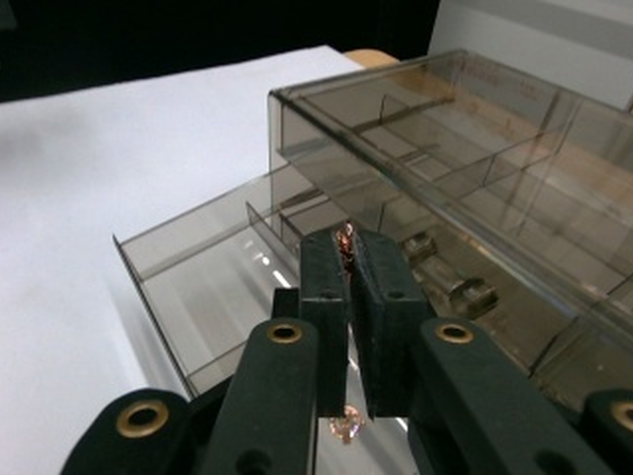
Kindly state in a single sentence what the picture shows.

The picture shows a dark two-jawed gripper holding a small shiny item in front of a transparent plastic organiser on a white surface.

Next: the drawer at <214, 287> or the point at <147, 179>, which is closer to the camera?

The drawer at <214, 287> is closer to the camera.

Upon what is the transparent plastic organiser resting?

The organiser is resting on a white surface.

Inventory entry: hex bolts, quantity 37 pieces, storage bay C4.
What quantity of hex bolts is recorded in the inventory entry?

37 pieces

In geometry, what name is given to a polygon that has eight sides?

A polygon with eight sides is called an octagon.

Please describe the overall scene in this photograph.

A dark gripper with brass-coloured fittings extends into view from the bottom of the image, with a small shiny copper-coloured item between its jaws. Beyond it stands a transparent, smoke-tinted plastic organiser with an open compartment extending from it. The organiser rests on a white surface, and the background at the upper left is black.

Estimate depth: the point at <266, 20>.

106.3 cm.

